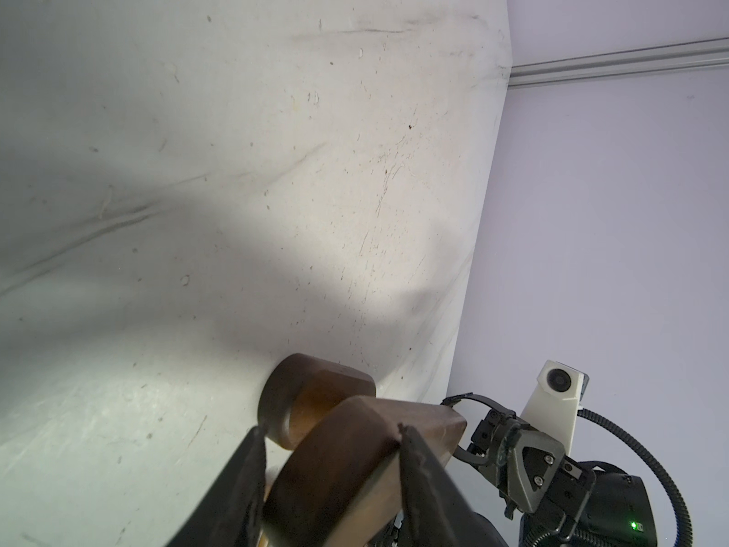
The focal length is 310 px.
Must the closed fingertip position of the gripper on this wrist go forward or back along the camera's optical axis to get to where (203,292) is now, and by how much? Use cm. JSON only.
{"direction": "forward", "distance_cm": 2.9}

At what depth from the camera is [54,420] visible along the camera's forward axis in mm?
87

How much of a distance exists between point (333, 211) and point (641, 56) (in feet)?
2.40

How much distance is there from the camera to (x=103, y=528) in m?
0.10

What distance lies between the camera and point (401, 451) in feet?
0.30

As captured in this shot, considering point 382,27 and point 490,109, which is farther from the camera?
point 490,109

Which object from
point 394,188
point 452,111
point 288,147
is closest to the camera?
point 288,147

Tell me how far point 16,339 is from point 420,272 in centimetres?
34.4

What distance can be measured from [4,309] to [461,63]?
0.43 meters

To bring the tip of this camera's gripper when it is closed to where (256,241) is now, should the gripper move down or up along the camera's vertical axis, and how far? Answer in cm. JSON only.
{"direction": "up", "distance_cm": 6.4}

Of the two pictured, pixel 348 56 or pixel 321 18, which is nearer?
pixel 321 18

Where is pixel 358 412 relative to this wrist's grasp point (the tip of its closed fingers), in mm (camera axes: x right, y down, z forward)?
(7, -8, 2)

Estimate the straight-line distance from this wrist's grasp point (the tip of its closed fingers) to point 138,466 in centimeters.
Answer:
8.4

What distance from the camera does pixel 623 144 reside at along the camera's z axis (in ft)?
2.04

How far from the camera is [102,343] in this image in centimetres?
9.4

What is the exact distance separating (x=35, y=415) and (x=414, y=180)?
0.976 ft

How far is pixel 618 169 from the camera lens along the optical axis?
627mm

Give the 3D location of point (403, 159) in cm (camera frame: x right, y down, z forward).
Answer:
(3.3, -9.5, 27.5)

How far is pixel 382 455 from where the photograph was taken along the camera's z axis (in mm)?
91

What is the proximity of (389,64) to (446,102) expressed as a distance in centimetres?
14.5

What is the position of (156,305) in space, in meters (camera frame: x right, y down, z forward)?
(-0.078, 0.011, 0.108)

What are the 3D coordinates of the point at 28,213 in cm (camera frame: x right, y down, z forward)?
(-9.0, -1.5, 7.3)

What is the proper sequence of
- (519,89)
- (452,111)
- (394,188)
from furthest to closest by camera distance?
1. (519,89)
2. (452,111)
3. (394,188)

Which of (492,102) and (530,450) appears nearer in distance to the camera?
(530,450)

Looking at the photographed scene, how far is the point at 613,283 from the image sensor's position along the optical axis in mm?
627

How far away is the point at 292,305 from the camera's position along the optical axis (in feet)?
0.58

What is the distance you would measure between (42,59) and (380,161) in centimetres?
19.4
